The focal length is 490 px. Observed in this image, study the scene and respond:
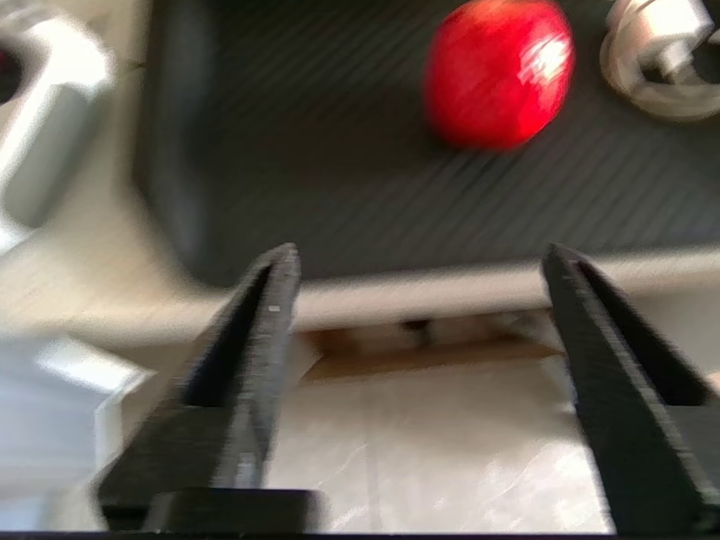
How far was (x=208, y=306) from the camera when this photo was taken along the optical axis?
12.10 inches

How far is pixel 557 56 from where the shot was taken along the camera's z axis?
0.890 feet

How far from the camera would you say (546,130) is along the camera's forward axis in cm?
32.1

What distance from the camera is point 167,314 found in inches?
12.05

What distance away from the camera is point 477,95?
0.280 meters

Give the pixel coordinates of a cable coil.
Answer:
(701, 56)

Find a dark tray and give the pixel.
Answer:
(349,172)

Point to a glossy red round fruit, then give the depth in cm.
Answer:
(498, 69), 26.9 cm

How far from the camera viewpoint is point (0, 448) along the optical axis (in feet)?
0.842

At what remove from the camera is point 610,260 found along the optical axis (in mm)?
284
